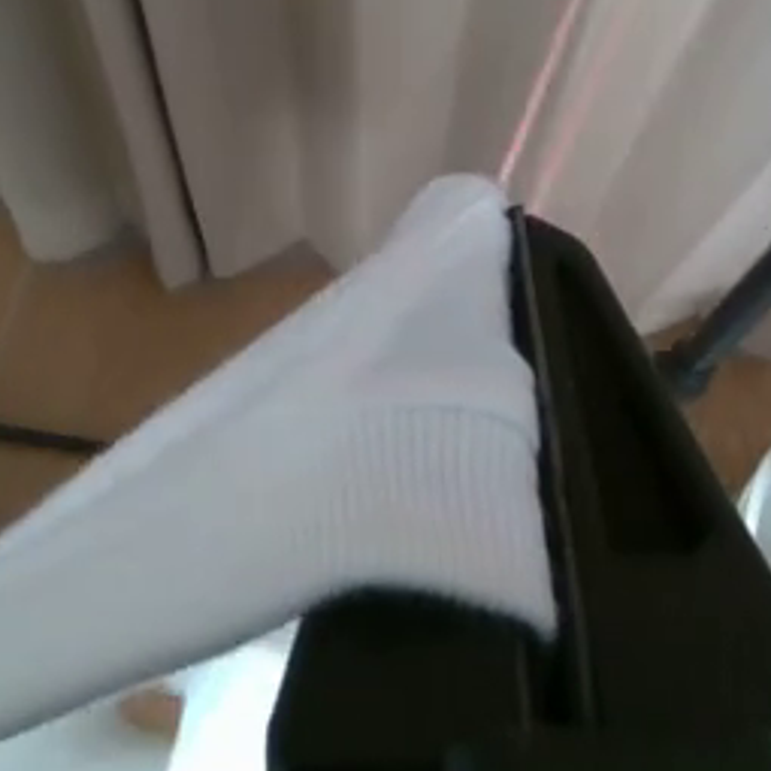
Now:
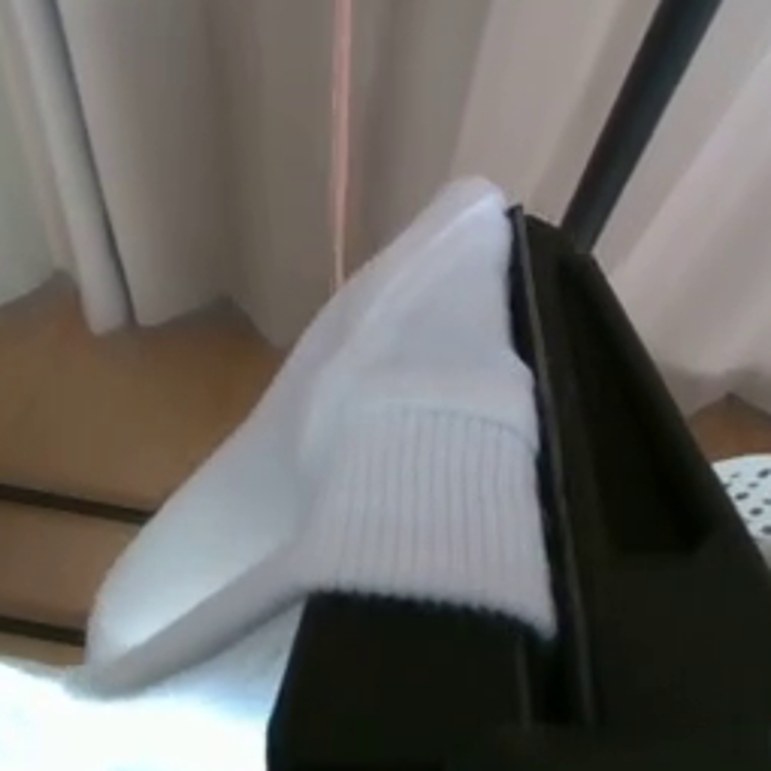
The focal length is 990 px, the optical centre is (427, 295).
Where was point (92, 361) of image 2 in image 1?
[166, 314]
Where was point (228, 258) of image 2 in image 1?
[304, 203]
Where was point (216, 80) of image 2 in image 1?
[294, 26]
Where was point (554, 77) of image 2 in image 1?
[666, 14]
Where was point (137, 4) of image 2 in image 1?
out of view
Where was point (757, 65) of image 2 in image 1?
out of view
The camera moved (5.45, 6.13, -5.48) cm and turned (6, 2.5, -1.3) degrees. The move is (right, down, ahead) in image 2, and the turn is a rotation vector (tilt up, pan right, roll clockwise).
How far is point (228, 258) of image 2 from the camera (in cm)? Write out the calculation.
Match in image 1: (304, 203)
Lens distortion: small
Corrected for the turn = (304, 203) rotated by (-6, -2.5, 1.3) degrees = (261, 303)
Parallax in y = 303 - 258 = 45 px
Pixels from centre = 303 - 295 = 8 px
Depth = (focal length × move down - pixels from centre × move ahead) / parallax = (990 × 6.13 - 8 × (-5.48)) / 45 = (6068.7 - (-43.84)) / 45 = 6112.54 / 45 = 135.8 cm
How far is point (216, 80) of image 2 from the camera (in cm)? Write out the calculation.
Match in image 1: (294, 26)
Lens distortion: small
Corrected for the turn = (294, 26) rotated by (-6, -2.5, 1.3) degrees = (258, 130)
Parallax in y = 130 - 80 = 50 px
Pixels from centre = 130 - 295 = -165 px
Depth = (focal length × move down - pixels from centre × move ahead) / parallax = (990 × 6.13 - (-165) × (-5.48)) / 50 = (6068.7 - 904.2) / 50 = 5164.5 / 50 = 103.3 cm
